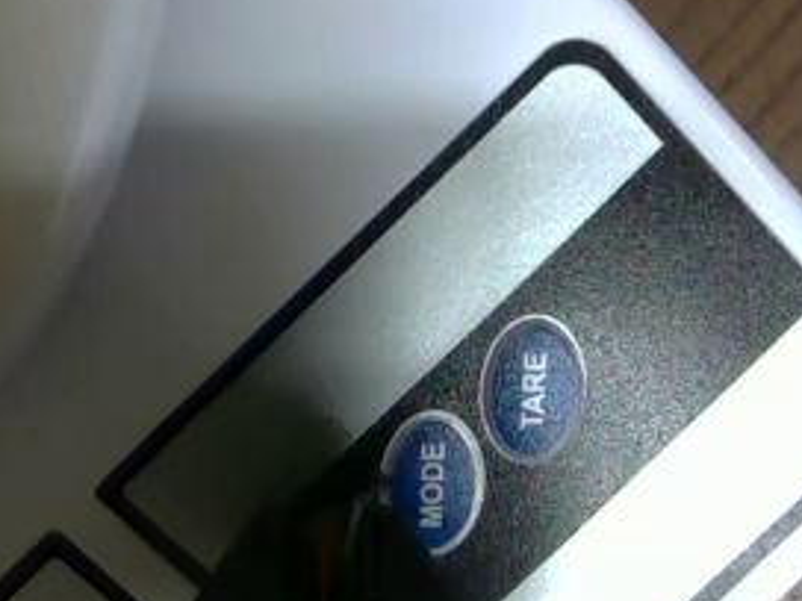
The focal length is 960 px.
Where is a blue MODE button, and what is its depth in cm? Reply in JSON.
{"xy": [429, 484], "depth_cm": 9.9}
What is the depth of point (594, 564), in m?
0.101
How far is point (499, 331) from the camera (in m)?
0.097
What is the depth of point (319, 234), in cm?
9.5
